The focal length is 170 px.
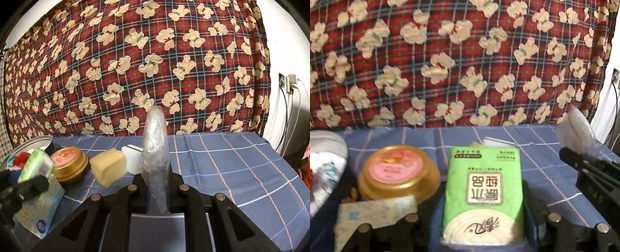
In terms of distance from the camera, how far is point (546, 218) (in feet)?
0.224

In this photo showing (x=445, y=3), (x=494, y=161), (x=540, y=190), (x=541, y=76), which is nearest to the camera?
(x=494, y=161)

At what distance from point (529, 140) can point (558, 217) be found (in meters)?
0.382

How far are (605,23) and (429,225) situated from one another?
0.742m

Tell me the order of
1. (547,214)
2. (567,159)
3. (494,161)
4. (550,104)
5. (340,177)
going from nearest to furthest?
1. (547,214)
2. (494,161)
3. (340,177)
4. (567,159)
5. (550,104)

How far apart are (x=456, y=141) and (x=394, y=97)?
0.599ft

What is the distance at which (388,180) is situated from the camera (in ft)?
0.599

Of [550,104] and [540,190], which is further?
[550,104]

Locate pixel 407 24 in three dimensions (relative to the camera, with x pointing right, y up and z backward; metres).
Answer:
(-0.126, 0.219, -0.300)

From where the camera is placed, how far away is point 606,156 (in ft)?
1.211

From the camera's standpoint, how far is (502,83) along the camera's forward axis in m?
0.442

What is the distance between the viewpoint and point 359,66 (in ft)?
1.014

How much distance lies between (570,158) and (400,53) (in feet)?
1.216

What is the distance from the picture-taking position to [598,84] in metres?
0.475

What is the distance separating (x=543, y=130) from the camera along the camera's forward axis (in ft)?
1.607

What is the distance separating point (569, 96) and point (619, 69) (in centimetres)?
41.6

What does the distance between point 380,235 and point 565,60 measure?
22.71 inches

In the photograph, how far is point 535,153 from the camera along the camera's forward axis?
0.365 meters

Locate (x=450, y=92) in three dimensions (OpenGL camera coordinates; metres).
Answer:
(-0.036, 0.084, -0.417)

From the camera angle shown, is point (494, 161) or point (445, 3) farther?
point (445, 3)

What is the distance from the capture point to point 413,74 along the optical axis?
363mm

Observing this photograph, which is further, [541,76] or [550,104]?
[550,104]

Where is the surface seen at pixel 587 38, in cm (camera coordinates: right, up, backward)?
(41.6, 32.9, -42.3)
